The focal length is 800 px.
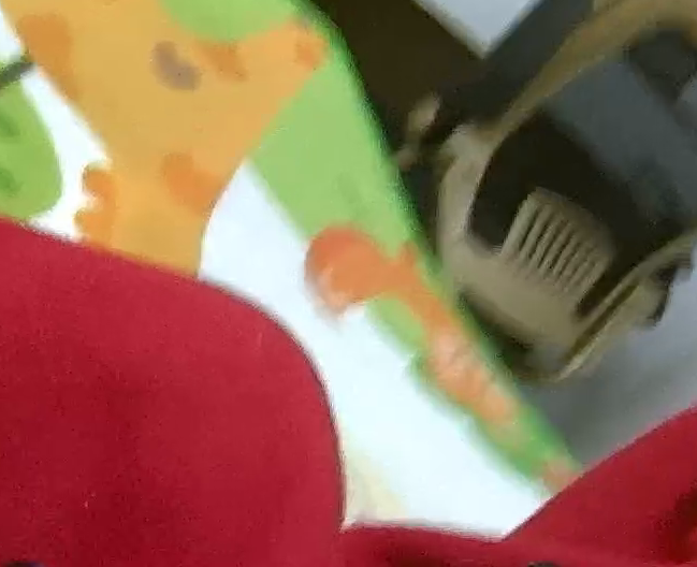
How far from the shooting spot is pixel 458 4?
1.252 metres

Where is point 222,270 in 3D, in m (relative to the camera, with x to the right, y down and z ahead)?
(-0.068, -0.008, 0.436)

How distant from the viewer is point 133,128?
1.444 ft

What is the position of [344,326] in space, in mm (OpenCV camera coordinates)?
(-3, 27, 510)

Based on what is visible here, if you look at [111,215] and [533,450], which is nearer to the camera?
[111,215]

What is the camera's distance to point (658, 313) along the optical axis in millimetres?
1239

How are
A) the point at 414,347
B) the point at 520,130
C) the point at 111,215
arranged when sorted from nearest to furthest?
the point at 111,215, the point at 414,347, the point at 520,130

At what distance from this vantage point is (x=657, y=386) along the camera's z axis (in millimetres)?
1377

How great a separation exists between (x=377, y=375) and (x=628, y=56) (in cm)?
64.7

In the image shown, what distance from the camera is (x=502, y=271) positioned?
106.9 centimetres

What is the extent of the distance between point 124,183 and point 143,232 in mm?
37

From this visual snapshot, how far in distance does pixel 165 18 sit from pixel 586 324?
0.864 m

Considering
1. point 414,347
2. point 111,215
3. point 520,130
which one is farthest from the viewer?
point 520,130

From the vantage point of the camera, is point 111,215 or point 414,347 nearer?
point 111,215

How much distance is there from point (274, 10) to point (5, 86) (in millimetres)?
288

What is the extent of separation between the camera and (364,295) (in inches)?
22.16

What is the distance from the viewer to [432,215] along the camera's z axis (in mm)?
1001

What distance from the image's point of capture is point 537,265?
3.615 feet

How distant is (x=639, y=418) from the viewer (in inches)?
53.98

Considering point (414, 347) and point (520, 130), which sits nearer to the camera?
point (414, 347)

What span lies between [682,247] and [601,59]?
14.86 inches

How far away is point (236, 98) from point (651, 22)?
56.0cm

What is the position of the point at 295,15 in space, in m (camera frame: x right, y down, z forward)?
(-0.040, -0.219, 0.632)
